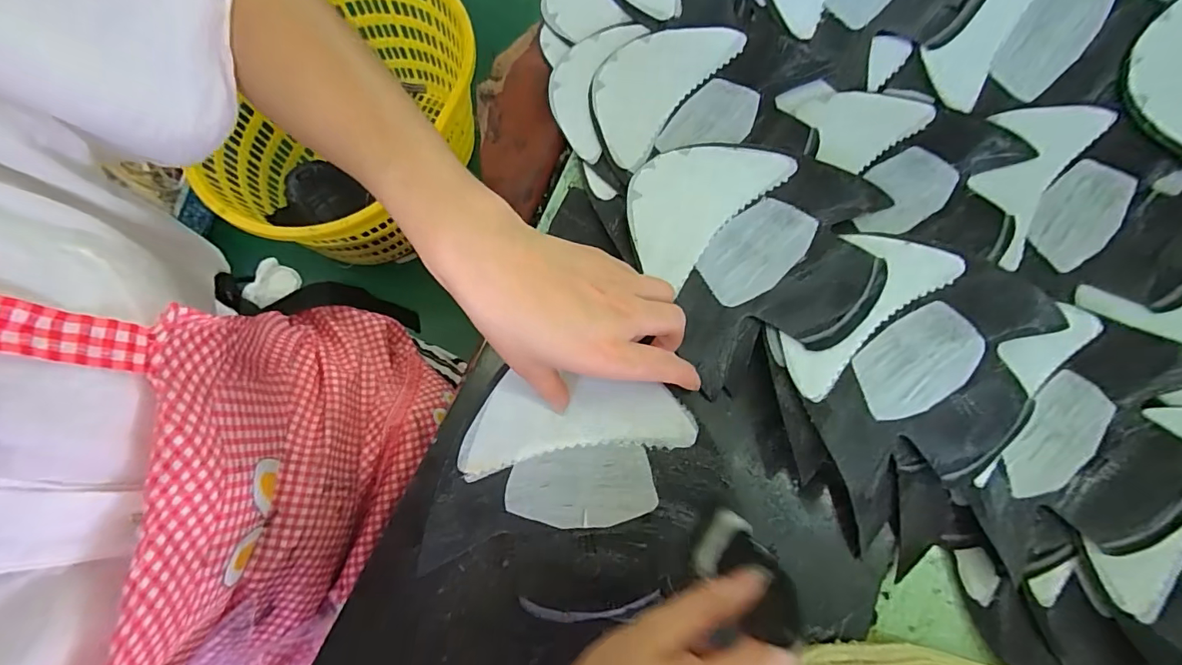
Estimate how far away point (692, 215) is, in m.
0.358
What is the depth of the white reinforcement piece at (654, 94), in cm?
39.2
